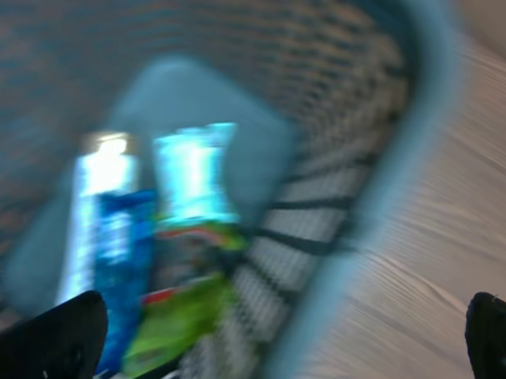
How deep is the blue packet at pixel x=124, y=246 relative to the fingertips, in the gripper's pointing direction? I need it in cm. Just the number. 24.6
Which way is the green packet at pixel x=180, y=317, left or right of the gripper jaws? left
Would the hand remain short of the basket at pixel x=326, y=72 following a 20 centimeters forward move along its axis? Yes.
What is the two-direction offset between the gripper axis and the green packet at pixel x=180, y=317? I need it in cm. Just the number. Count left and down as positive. [11.6, 23.2]
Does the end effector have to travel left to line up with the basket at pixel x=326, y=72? No.
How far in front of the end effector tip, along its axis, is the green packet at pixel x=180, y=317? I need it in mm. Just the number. 217
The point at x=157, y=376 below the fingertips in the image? Yes.
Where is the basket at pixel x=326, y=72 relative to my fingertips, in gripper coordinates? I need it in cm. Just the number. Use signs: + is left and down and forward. [-3.9, -3.4, 24.3]
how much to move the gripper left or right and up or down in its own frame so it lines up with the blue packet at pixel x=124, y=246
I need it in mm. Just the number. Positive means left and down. [177, 154]
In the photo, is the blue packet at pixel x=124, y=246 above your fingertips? Yes.
